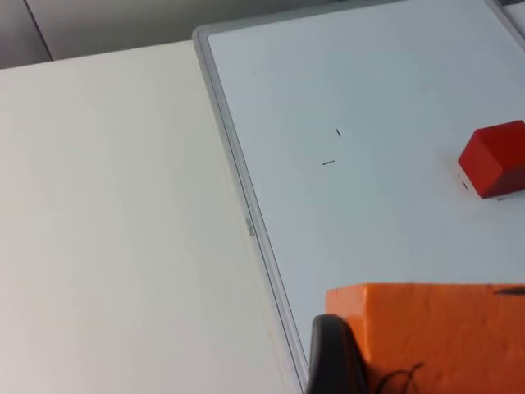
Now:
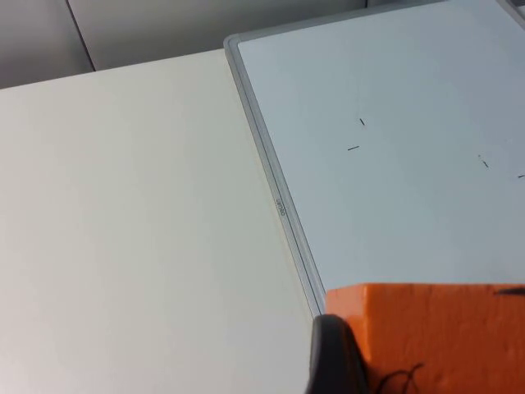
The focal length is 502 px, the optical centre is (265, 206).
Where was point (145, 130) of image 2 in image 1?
[105, 133]
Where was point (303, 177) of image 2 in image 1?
[274, 192]
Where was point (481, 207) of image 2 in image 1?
[456, 230]
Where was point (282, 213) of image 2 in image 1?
[252, 234]
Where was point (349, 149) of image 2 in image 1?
[323, 164]
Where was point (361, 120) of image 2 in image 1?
[337, 131]
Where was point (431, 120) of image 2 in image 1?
[408, 132]
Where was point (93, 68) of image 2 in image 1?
[51, 57]
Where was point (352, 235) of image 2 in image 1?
[323, 259]
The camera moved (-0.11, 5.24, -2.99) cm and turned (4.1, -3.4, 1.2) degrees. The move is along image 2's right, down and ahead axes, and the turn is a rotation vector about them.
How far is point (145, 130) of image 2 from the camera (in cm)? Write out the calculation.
Same point in image 1: (105, 133)
Lens distortion: small
With the camera's turn undone = (105, 133) rotated by (-4.1, 3.4, -1.2) degrees = (137, 173)
Shift in y = 173 - 130 = 43 px
Pixels from centre = 173 - 206 = -33 px
Depth = (focal length · move down - pixels from centre · move ahead) / shift = (502 · 5.24 - (-33) · (-2.99)) / 43 = (2630.48 - 98.67) / 43 = 2531.81 / 43 = 58.9 cm
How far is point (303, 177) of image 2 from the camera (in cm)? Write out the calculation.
Same point in image 1: (274, 192)
Lens distortion: small
With the camera's turn undone = (274, 192) rotated by (-4.1, 3.4, -1.2) degrees = (304, 227)
Shift in y = 227 - 177 = 50 px
Pixels from centre = 227 - 206 = 21 px
Depth = (focal length · move down - pixels from centre · move ahead) / shift = (502 · 5.24 - 21 · (-2.99)) / 50 = (2630.48 - (-62.79)) / 50 = 2693.27 / 50 = 53.9 cm
